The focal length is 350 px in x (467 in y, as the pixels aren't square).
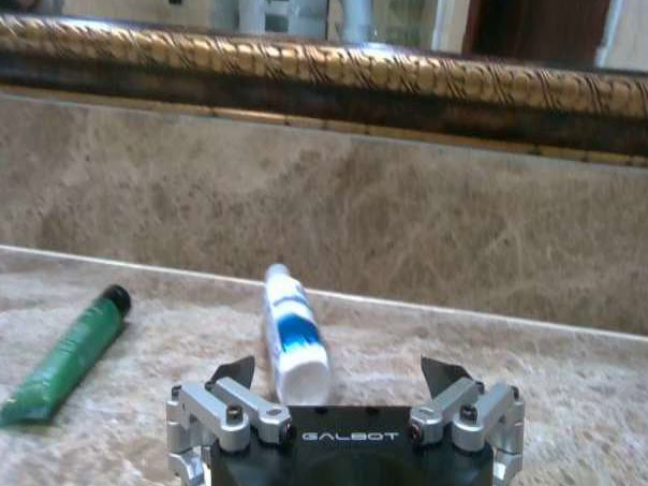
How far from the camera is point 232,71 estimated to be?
12.28 inches

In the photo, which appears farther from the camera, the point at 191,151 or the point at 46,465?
the point at 191,151

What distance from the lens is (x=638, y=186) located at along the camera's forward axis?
1.039ft

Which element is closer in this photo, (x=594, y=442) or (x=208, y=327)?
(x=594, y=442)

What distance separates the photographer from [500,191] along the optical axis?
326mm

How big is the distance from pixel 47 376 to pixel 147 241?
16.7cm

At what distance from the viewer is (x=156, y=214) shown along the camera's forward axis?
0.359 metres

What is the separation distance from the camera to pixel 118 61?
1.042ft

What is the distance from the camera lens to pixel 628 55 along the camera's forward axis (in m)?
0.578

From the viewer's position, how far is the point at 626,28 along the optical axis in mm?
587

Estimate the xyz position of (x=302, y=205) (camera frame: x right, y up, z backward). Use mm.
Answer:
(-21, 27, -344)

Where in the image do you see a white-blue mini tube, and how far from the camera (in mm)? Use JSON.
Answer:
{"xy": [293, 333], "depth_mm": 232}

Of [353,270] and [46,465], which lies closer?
[46,465]

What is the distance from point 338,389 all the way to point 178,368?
118 millimetres

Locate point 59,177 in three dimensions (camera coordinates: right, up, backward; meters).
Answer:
(-0.275, 0.051, -0.359)

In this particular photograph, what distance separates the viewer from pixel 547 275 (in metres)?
0.339

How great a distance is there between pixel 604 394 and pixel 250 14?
1109mm

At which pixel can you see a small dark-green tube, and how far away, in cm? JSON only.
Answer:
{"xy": [65, 357], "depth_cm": 22.5}

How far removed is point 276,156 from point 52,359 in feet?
0.691
